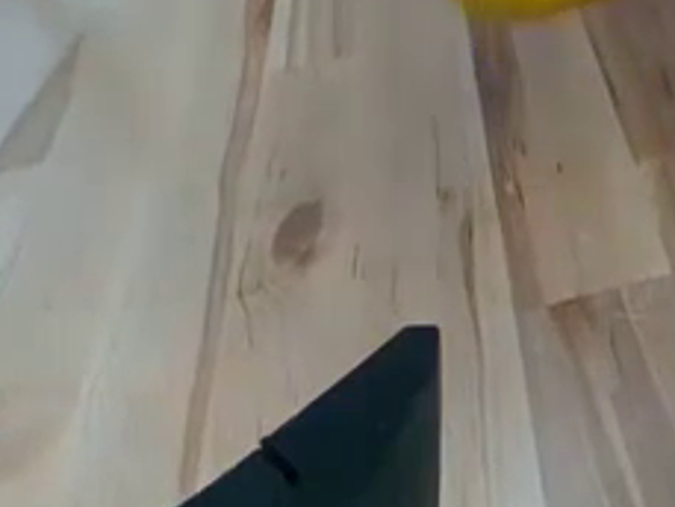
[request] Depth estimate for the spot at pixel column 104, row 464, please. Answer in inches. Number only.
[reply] 10.9
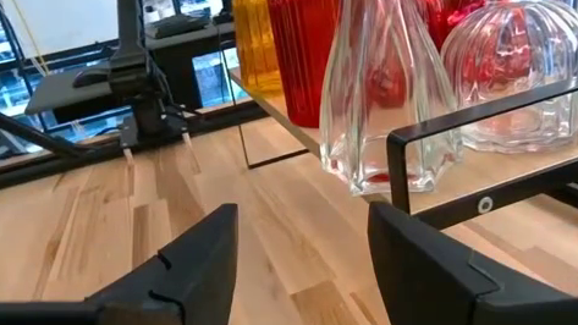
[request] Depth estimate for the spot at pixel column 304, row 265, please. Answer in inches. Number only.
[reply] 14.4
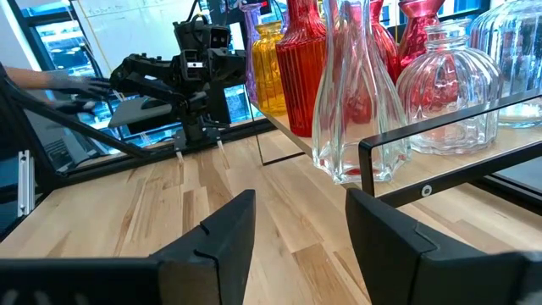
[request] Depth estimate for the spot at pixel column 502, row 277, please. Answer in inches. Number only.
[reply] 1.6
